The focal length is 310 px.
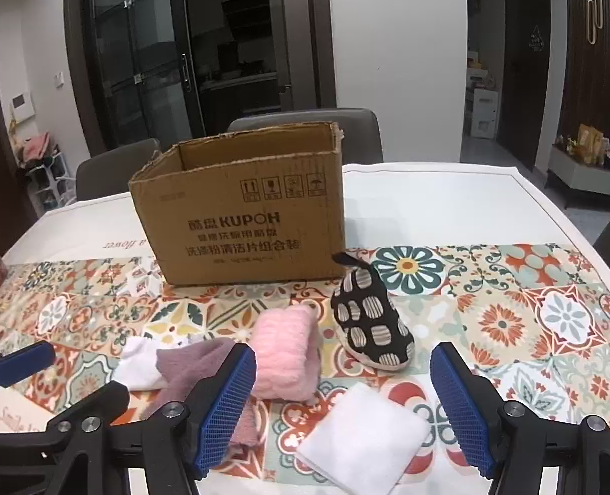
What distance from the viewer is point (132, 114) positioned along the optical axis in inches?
60.87

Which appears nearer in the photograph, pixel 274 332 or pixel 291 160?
pixel 274 332

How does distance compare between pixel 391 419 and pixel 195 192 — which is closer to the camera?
pixel 391 419

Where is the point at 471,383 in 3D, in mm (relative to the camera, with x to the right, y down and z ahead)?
(50, 42, 78)

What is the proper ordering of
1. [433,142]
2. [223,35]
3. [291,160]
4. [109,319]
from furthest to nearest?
1. [223,35]
2. [433,142]
3. [109,319]
4. [291,160]

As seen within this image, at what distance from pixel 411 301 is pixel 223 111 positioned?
3555 mm

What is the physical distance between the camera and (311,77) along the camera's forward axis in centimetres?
139.4

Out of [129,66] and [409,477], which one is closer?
[409,477]

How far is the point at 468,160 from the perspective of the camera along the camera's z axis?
2478 mm

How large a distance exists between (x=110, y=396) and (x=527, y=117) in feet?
10.77

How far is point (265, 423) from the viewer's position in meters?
0.23

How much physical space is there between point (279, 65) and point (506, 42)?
2.73 meters

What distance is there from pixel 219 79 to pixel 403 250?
3766 mm

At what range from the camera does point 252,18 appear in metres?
2.76

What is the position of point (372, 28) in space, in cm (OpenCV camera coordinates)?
(25.5, -94.7, 105.5)

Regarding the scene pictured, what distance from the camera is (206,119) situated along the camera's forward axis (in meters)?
1.57

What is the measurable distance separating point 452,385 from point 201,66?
164.46 inches

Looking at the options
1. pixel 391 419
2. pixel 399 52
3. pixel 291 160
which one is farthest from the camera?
pixel 399 52

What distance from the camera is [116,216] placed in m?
0.63

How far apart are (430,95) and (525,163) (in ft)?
6.32

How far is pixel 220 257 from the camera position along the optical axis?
0.35 meters

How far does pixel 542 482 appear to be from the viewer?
0.428ft

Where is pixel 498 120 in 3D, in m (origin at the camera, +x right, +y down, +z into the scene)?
(2.157, -1.515, 2.811)
